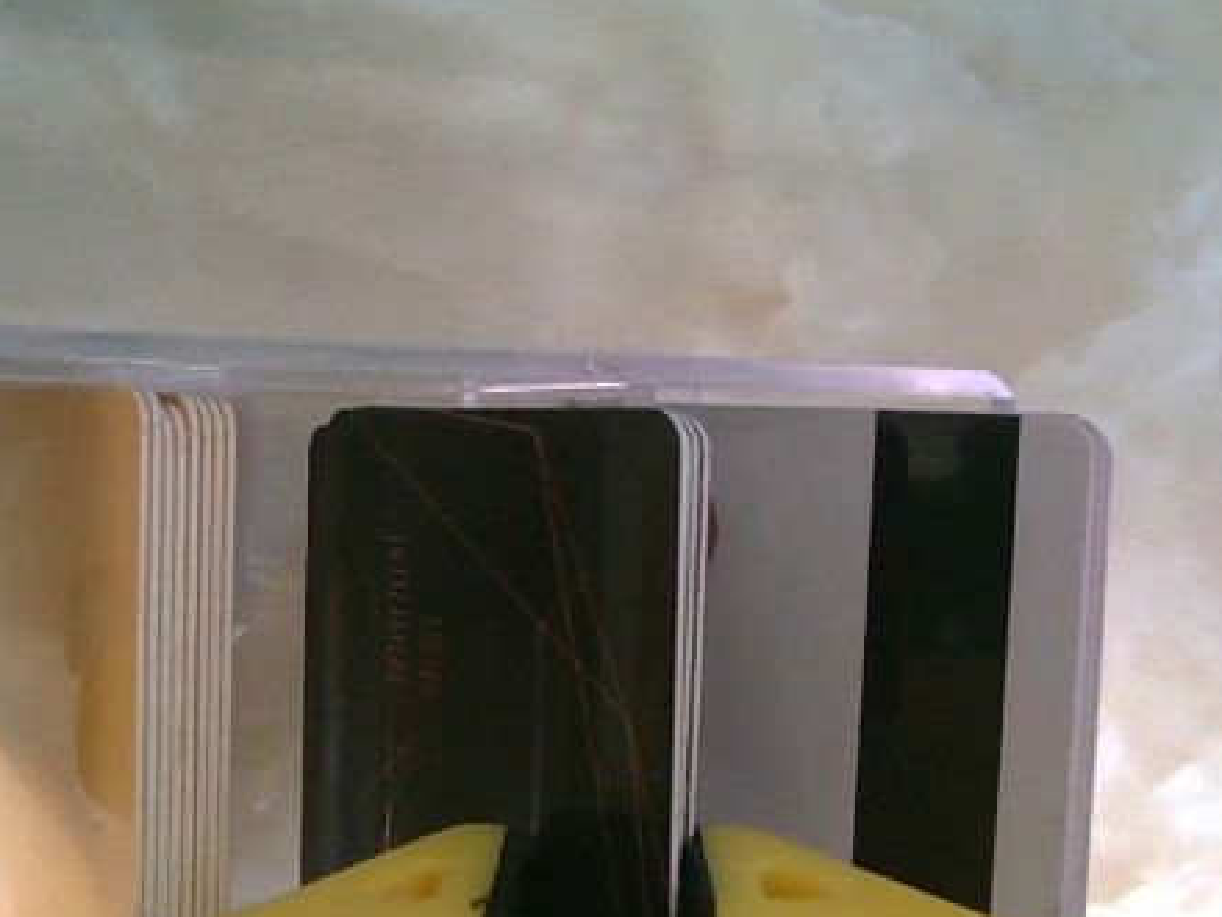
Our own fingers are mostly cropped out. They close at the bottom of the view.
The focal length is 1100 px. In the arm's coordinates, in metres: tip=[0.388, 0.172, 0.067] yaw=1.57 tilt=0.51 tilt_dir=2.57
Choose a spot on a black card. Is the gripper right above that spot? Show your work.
Black card: pixel (501, 626)
Where the gripper would land: (605, 883)
Gap right in the picture ≈ -0.007 m
Gap up in the picture ≈ 0.021 m
Picture right, in the arm's axes = (cos(yaw), sin(yaw)) = (cos(1.57), sin(1.57)) = (0.001, 1.000)
Picture up, in the arm's axes = (-sin(yaw), cos(yaw)) = (-1.000, 0.001)
Move = gap right × picture right + gap up × picture up = -0.007 × (0.001, 1.000) + 0.021 × (-1.000, 0.001) = (-0.021, -0.007) m
Target = tip + move = (0.388, 0.172) + (-0.021, -0.007) = (0.367, 0.165) m
Distance to move = √((-0.021)² + (-0.007)²) = 0.022 m
Lined up (within 0.02 m)? 0.022 ≥ 0.02, so no
